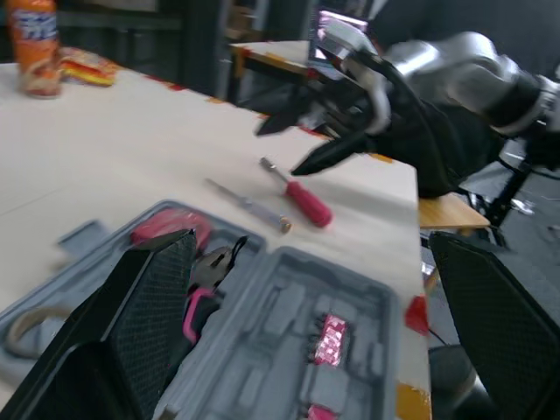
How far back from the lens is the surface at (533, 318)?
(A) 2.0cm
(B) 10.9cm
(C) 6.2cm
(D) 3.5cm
C
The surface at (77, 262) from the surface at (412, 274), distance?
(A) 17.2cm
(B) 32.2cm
B
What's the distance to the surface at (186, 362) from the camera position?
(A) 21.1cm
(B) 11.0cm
A
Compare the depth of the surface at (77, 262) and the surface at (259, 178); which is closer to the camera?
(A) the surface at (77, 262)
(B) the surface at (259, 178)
A
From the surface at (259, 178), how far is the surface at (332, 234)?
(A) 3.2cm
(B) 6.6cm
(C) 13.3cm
C
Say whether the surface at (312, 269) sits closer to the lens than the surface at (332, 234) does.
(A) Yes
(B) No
A
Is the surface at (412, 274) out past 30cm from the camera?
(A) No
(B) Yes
B
